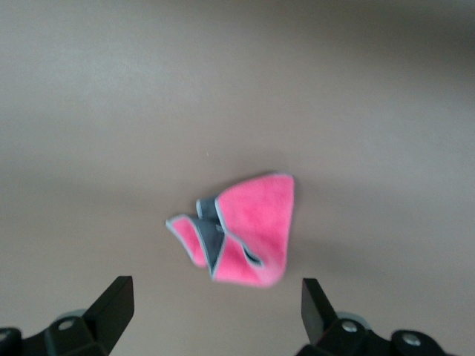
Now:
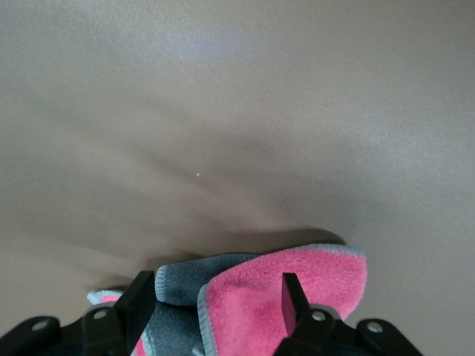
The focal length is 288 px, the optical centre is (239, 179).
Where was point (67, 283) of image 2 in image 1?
[155, 221]
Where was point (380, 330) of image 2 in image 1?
on the gripper
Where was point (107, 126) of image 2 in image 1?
[165, 140]
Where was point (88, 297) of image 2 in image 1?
[166, 224]
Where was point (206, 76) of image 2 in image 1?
[203, 110]
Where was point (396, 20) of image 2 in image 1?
[280, 70]
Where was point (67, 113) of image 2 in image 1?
[147, 138]
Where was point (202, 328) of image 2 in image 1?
[219, 216]
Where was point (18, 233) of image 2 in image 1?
[130, 198]
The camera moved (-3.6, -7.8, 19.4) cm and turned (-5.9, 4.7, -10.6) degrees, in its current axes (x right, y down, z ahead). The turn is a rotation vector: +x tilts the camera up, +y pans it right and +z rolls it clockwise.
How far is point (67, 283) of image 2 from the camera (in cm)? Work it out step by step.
In image 1: (155, 221)
Lens distortion: small
Corrected for the turn = (155, 221) rotated by (5.9, -4.7, 10.6) degrees = (126, 173)
Shift in y = 173 - 283 = -110 px
Pixels from centre = 173 - 179 = -6 px
Depth = (focal length × move down - pixels from centre × move ahead) / shift = (288 × (-7.8) - (-6) × 19.4) / (-110) = (-2246.4 - (-116.4)) / (-110) = -2130 / (-110) = 19.4 cm
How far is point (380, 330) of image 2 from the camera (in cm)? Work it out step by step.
In image 1: it moves with the camera, so can't triangulate
Estimated depth ≈ 9.8 cm
